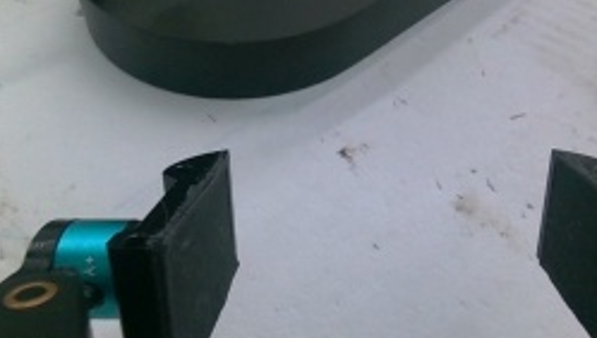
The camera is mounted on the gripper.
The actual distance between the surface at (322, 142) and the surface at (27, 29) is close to 0.16 m.
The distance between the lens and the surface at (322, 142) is 0.22 m.
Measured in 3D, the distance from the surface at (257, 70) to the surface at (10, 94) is 0.11 m.
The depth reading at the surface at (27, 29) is 0.26 m.
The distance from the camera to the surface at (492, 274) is 0.18 m.
